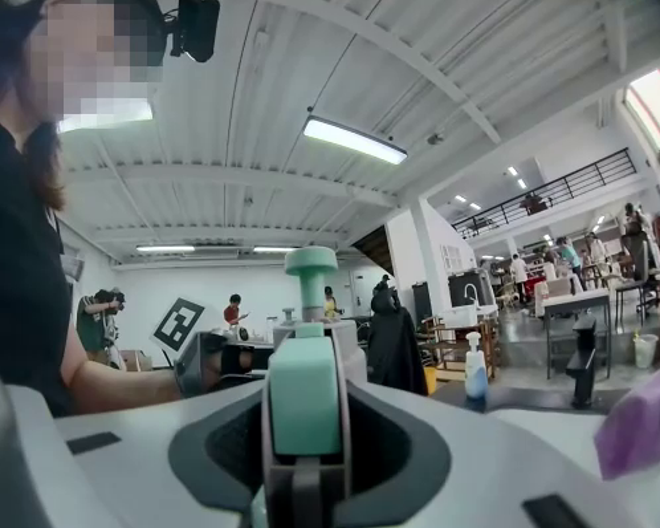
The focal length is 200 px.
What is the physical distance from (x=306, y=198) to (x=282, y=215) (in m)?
0.668

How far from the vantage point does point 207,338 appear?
164 millimetres

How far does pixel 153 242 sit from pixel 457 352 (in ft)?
18.652

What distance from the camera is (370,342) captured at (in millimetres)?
1467

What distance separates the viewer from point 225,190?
2.550 metres

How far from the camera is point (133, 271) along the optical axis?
11.820ft

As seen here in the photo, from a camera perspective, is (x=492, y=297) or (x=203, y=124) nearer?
(x=203, y=124)

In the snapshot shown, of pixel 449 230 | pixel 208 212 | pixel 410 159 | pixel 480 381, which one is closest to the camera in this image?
pixel 480 381

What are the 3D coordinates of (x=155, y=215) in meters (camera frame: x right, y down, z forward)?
(-2.823, -0.859, 2.564)

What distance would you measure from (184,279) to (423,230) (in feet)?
17.040

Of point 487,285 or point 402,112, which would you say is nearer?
point 402,112

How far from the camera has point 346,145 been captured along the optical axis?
1.819 meters

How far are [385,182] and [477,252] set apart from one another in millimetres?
4812

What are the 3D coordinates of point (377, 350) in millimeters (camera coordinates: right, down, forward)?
(338, 602, 1312)

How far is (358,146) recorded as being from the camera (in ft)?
6.079

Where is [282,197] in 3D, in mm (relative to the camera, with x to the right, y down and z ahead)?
(-728, -1067, 3038)

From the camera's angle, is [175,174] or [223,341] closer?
[223,341]

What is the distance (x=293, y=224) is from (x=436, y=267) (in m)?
2.781

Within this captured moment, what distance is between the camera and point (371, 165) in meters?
2.614

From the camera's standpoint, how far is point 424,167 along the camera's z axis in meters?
2.750

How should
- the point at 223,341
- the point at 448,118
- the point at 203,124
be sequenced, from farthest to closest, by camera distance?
the point at 448,118
the point at 203,124
the point at 223,341

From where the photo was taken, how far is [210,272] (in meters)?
4.457

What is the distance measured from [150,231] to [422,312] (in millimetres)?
5154
